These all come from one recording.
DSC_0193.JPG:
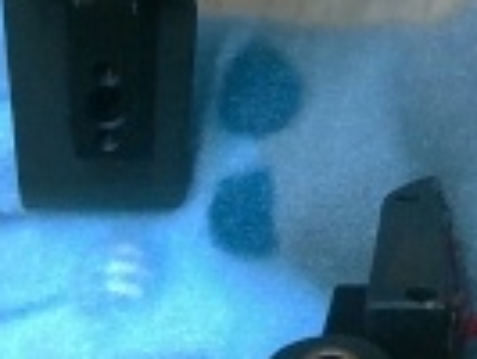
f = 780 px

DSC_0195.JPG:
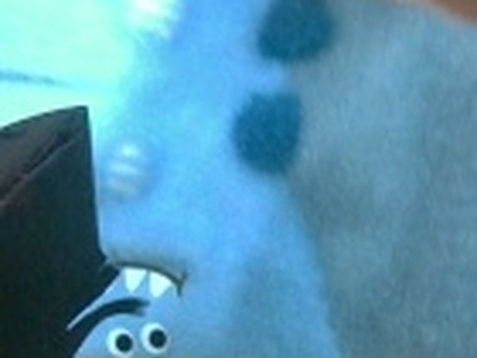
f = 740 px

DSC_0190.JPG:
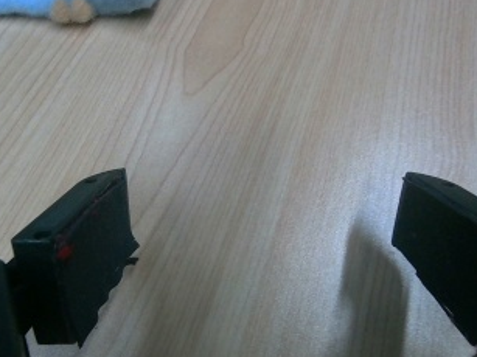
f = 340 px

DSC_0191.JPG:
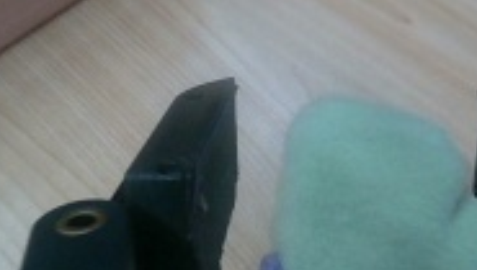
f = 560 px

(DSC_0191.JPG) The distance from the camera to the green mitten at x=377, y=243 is 19.1 centimetres.
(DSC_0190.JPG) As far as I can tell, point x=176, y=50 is 14.5 centimetres from the camera.
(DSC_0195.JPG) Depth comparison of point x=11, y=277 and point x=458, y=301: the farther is point x=458, y=301.
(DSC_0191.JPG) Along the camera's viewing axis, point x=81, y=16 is 27.6 centimetres out.
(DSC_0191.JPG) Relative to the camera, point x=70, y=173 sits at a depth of 23.9 centimetres.
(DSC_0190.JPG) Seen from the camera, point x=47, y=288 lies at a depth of 6.3 centimetres.
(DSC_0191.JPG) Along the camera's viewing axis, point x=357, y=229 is 19.4 centimetres out.
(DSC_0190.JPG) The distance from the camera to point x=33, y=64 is 14.1 centimetres.
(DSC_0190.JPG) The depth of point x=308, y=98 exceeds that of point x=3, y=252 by 2.8 centimetres.
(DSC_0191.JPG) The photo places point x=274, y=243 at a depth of 21.7 centimetres.
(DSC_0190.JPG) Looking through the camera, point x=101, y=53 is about 14.4 centimetres away.
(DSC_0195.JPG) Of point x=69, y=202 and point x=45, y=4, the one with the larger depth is point x=45, y=4.
